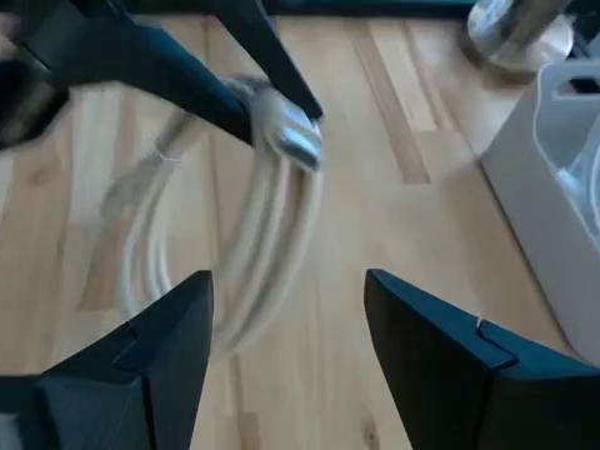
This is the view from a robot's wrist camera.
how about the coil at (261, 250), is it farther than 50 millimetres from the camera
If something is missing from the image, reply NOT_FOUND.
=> yes
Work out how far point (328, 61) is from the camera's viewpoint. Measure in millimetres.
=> about 365 millimetres
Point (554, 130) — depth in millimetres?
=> about 319 millimetres
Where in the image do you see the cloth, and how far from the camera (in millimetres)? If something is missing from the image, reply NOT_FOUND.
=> NOT_FOUND
